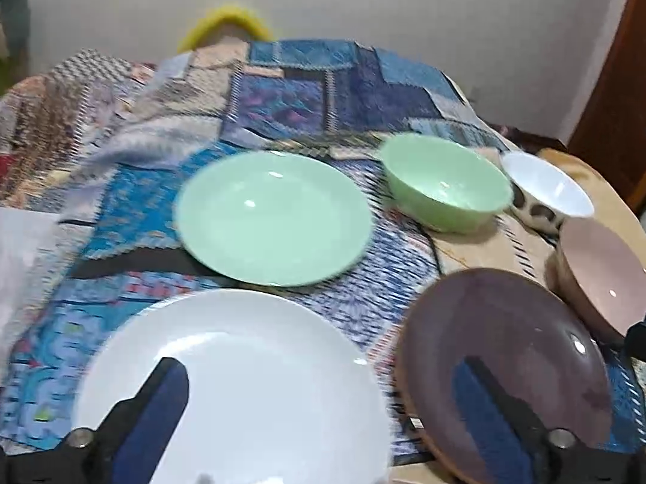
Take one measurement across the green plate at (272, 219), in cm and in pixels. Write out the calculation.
True size ~ 18.4 cm
Edge pixels: (174, 208), (372, 229)
Size in the image = sqrt((372 - 174)**2 + (229 - 208)**2) = 199 px
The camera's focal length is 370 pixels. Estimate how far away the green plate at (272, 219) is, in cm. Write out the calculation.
Distance = focal length * true size / size in the image = 370 * 18.4 / 199 = 34.2 cm
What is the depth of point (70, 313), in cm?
25.5
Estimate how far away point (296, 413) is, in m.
0.221
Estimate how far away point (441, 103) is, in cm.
66.8
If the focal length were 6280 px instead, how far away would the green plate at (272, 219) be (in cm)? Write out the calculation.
Distance = focal length * true size / size in the image = 6280 * 18.4 / 199 = 580.7 cm
